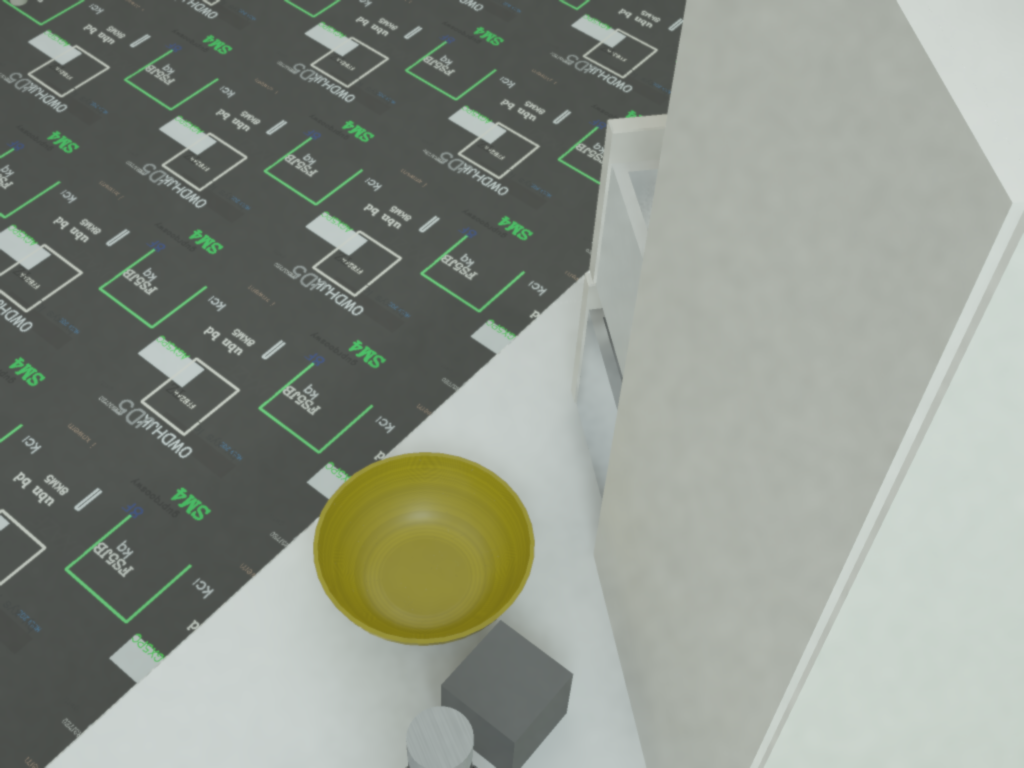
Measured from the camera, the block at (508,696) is 31.2 inches away.
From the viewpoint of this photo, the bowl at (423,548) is 36.0 inches away.
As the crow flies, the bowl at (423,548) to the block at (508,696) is 6.0 inches.
